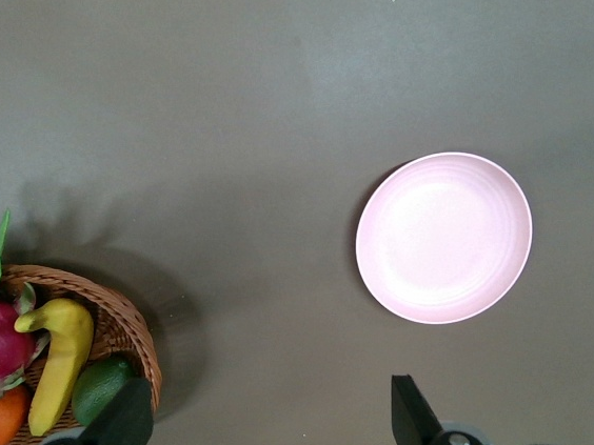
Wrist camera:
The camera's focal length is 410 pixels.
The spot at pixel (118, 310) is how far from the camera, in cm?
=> It's about 40.7cm away.
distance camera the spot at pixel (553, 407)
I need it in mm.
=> The spot at pixel (553, 407) sits about 525mm away.
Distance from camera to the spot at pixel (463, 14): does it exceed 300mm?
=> yes
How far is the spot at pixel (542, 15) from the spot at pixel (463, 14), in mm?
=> 82mm or so.
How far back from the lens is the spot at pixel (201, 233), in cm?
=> The depth is 46.3cm.
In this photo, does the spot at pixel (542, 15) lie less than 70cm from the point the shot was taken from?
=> yes
